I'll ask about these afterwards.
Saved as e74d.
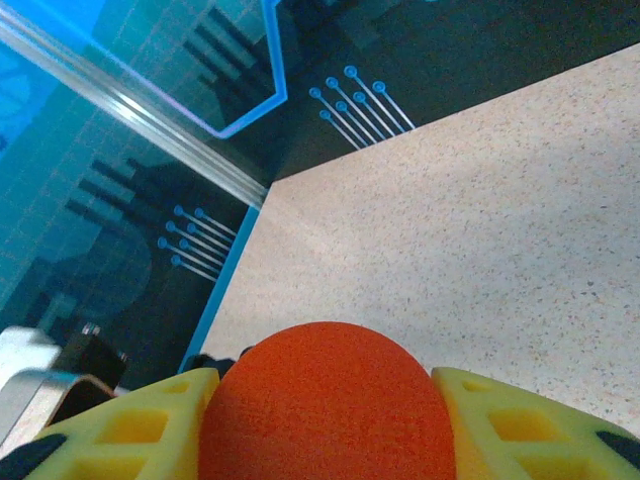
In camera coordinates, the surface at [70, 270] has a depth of sixty-six centimetres.
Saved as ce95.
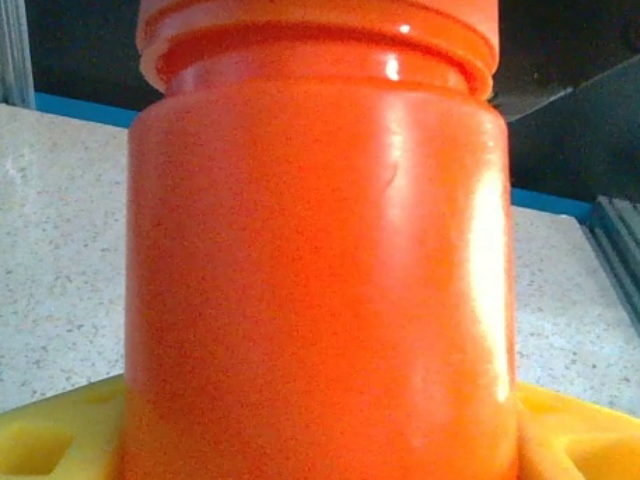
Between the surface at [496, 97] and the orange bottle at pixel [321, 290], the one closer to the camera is the orange bottle at pixel [321, 290].
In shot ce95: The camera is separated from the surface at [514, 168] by sixty-five centimetres.
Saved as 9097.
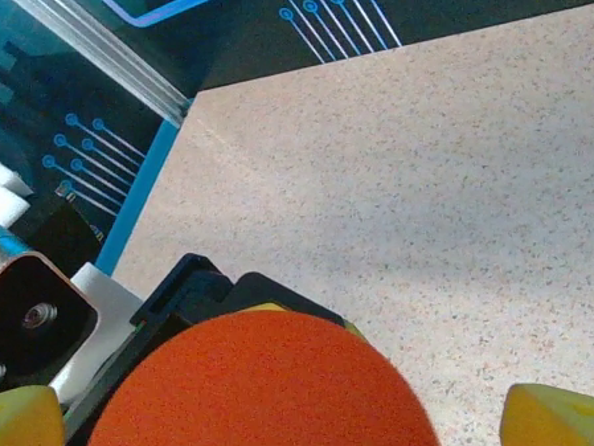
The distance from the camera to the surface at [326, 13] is fifty-nine centimetres.
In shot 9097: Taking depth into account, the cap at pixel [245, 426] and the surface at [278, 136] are sixty centimetres apart.
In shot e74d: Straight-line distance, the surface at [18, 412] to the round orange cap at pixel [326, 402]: nine centimetres.
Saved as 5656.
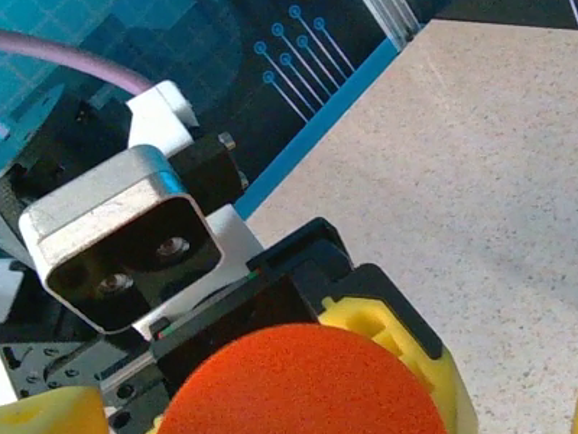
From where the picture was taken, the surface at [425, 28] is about eighty-one centimetres away.
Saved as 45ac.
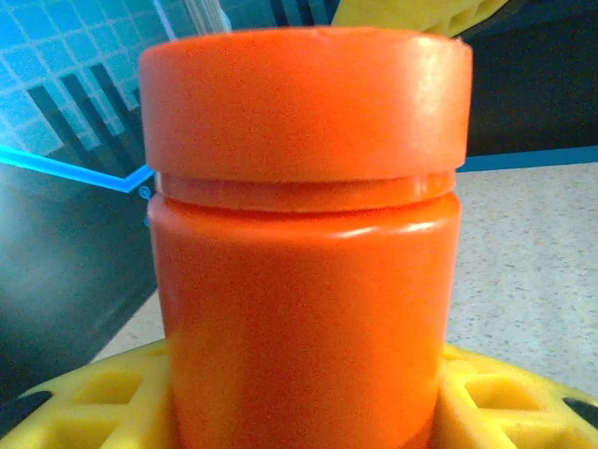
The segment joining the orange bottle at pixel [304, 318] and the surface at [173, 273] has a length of two centimetres.
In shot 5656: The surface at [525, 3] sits sixty-three centimetres from the camera.
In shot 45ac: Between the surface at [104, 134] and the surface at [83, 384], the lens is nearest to the surface at [83, 384].
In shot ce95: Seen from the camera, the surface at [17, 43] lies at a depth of sixty-one centimetres.
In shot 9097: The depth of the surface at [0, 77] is sixty-eight centimetres.
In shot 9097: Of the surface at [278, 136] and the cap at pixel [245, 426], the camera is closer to the cap at pixel [245, 426].
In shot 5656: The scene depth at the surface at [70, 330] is twenty-seven centimetres.
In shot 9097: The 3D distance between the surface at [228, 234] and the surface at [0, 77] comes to thirty-nine centimetres.
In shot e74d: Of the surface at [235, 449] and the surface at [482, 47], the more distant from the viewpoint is the surface at [482, 47].
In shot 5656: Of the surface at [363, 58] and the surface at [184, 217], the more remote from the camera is the surface at [363, 58].
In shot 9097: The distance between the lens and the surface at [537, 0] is forty-eight centimetres.
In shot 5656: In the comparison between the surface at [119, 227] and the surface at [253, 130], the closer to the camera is the surface at [119, 227].
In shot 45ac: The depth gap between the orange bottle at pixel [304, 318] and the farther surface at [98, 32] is forty-two centimetres.
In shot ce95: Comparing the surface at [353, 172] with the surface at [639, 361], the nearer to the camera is the surface at [353, 172].
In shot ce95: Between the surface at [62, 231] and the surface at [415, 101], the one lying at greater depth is the surface at [62, 231].
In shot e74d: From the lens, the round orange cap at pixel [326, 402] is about eight centimetres away.
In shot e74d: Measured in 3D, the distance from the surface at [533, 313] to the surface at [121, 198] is sixty-nine centimetres.
